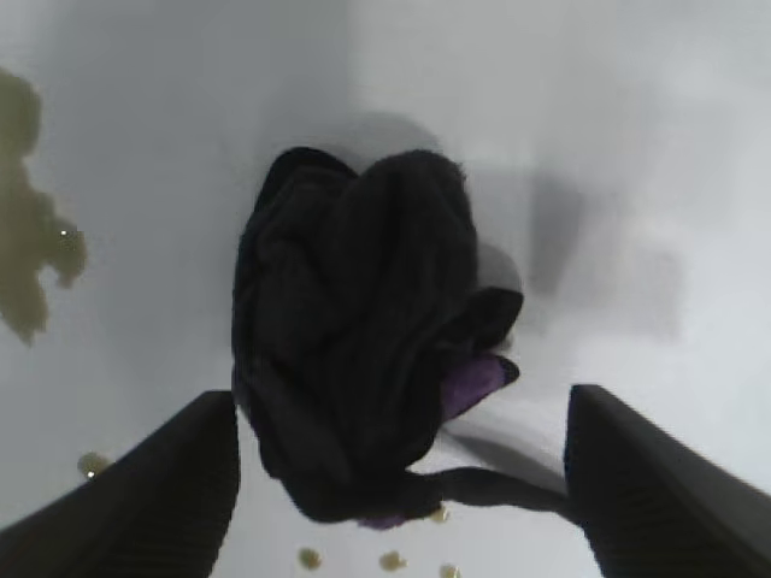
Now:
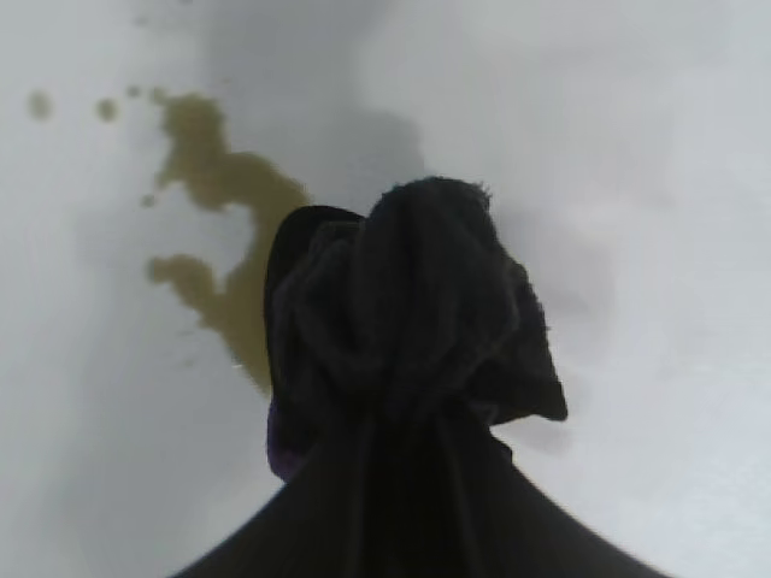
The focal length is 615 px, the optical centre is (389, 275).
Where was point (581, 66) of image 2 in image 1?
out of view
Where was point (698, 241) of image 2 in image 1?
[469, 104]
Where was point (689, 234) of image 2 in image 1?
[459, 96]
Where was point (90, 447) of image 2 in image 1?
out of view
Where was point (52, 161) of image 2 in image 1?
out of view
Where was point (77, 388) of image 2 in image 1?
out of view
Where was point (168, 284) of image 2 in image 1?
out of view
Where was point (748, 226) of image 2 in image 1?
[525, 80]
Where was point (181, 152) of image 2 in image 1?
out of view
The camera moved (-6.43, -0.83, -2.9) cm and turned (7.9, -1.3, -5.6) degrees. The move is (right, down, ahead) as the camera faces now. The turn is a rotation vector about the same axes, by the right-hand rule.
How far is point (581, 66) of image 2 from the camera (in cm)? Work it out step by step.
In image 1: out of view, so can't triangulate
Depth ≈ 19.3 cm
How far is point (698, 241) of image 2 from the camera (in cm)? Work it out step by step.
In image 1: (469, 104)
Lens distortion: small
Without the rotation = (469, 104) rotated by (-7.9, 1.3, 5.6) degrees = (493, 201)
Parallax in x = 493 - 698 = -205 px
Pixels from centre = 493 - 389 = 104 px
Depth = (focal length × move right - pixels from centre × move ahead) / parallax = (615 × (-6.43) - 104 × (-2.9)) / (-205) = (-3954.45 - (-301.6)) / (-205) = -3652.85 / (-205) = 17.8 cm
